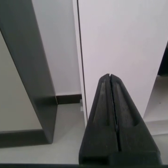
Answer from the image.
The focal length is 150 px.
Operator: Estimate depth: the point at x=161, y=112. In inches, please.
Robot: 28.1
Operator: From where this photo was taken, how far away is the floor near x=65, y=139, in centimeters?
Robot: 81.1
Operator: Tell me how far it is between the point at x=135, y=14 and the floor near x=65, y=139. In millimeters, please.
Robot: 675
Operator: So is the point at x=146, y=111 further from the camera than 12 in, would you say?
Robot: Yes
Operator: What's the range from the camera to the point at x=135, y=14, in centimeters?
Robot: 39.9
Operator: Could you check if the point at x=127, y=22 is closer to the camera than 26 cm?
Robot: No
